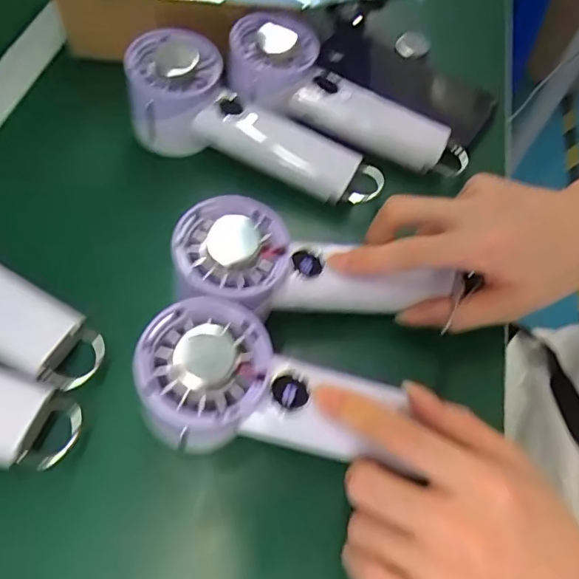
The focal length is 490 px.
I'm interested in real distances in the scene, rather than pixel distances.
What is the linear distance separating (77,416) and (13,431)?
0.03 meters

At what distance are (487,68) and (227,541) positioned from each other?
0.76m

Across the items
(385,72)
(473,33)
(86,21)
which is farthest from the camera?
(473,33)

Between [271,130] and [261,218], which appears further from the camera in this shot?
[271,130]

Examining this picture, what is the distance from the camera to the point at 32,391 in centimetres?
26.4

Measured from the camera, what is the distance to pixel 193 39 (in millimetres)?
341

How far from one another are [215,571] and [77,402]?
0.15 metres

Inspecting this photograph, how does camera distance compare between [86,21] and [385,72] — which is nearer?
[86,21]

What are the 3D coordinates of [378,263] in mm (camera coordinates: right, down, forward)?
(50, -15, 280)

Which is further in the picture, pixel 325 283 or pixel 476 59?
pixel 476 59

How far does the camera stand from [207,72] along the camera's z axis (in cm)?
35.3

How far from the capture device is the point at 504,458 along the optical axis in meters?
0.23

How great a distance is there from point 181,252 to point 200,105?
0.13m

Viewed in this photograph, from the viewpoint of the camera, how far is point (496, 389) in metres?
0.30

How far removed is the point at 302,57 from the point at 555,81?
2.217 ft

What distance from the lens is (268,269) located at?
26.9 centimetres

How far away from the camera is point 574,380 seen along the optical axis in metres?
0.39

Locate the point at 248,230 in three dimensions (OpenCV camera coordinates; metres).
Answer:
(-0.023, -0.033, 0.276)

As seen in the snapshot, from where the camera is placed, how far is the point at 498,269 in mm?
267

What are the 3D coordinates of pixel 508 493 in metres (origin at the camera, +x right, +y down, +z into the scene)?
(0.091, 0.085, 0.206)

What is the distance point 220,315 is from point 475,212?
153mm

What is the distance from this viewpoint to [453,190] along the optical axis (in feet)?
1.29

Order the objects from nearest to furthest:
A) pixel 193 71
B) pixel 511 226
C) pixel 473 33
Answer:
pixel 511 226 < pixel 193 71 < pixel 473 33
